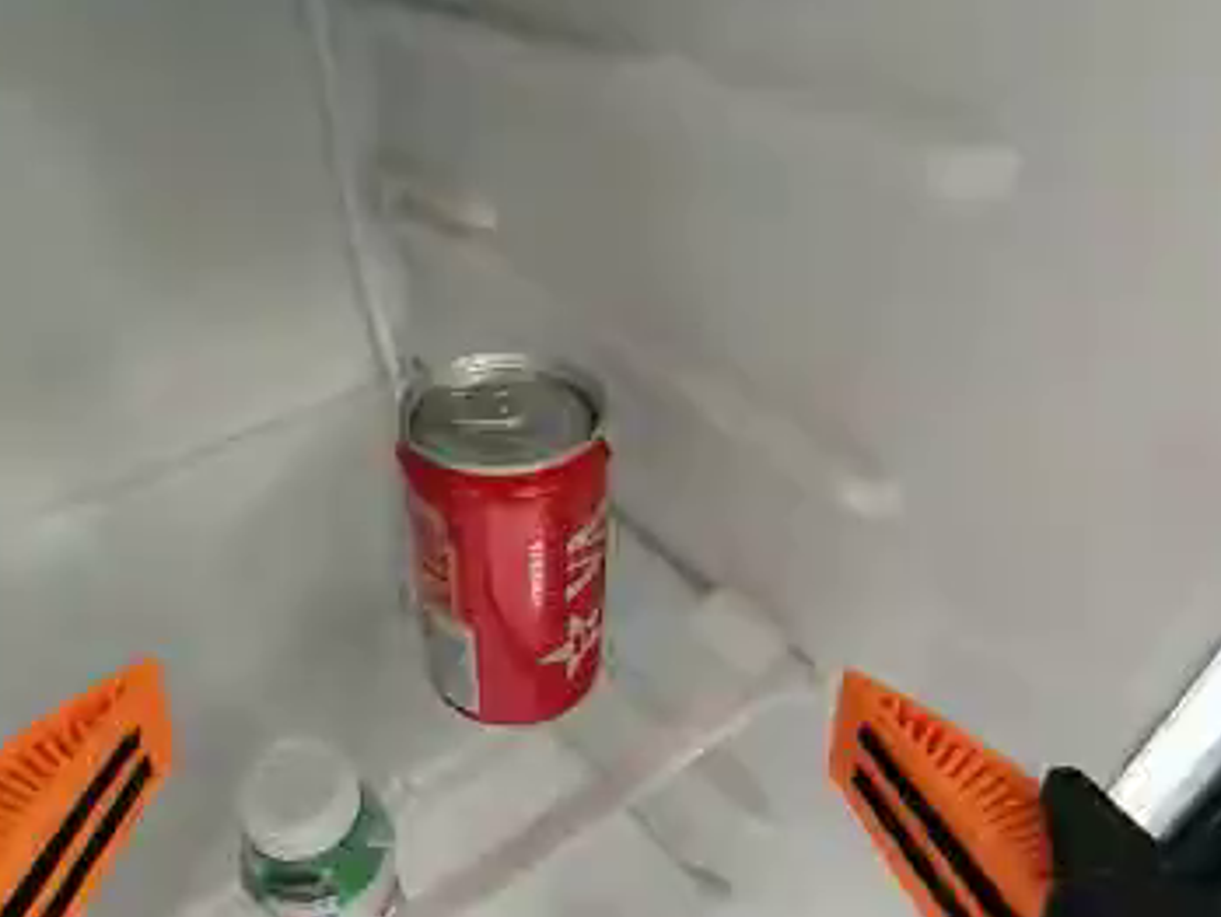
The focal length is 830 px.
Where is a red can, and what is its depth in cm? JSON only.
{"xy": [505, 460], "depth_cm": 19.9}
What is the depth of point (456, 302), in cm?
36.6
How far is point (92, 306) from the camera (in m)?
0.349
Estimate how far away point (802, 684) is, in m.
0.277
